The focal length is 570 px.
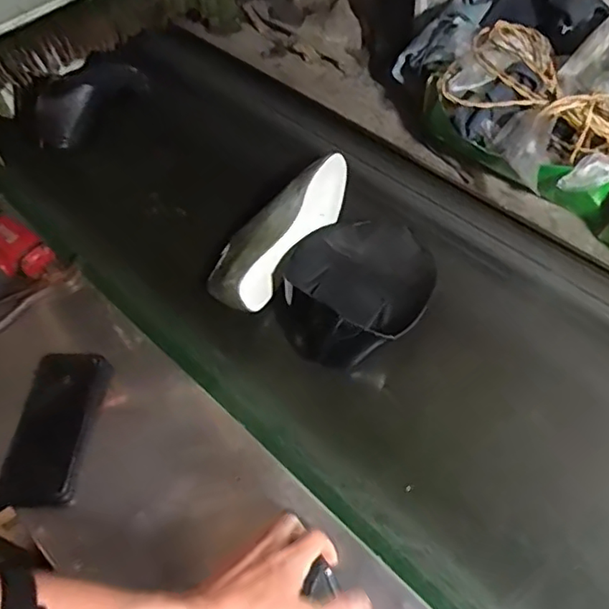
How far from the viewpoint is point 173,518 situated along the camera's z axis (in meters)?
0.618

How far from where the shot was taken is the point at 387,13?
3.398 ft

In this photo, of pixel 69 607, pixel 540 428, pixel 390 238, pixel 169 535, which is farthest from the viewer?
pixel 390 238

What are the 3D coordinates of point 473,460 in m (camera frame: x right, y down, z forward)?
(0.188, 0.173, 0.639)

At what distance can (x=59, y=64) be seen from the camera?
4.179ft

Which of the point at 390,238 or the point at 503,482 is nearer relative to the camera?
the point at 503,482

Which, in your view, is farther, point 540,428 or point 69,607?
point 540,428

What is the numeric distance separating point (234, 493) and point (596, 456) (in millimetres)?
423

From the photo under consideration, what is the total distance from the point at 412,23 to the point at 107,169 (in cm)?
63.0

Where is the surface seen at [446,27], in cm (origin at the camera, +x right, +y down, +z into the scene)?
(22.5, -43.8, 87.4)

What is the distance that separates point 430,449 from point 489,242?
1.333 feet

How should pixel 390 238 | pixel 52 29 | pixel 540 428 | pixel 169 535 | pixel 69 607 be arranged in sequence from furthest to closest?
pixel 52 29, pixel 390 238, pixel 540 428, pixel 169 535, pixel 69 607

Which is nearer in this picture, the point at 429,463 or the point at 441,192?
the point at 429,463

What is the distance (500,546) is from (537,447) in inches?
5.08

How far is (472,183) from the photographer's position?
848 mm

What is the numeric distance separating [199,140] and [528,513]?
0.853 meters

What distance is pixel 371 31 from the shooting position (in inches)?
43.85

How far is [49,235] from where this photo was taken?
1184 mm

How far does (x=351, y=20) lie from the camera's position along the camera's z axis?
3.740ft

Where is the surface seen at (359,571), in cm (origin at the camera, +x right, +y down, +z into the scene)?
(5.3, 25.4, 56.0)

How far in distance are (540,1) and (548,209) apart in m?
0.293

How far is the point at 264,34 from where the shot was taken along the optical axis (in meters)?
1.454

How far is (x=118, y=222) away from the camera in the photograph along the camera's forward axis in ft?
3.856
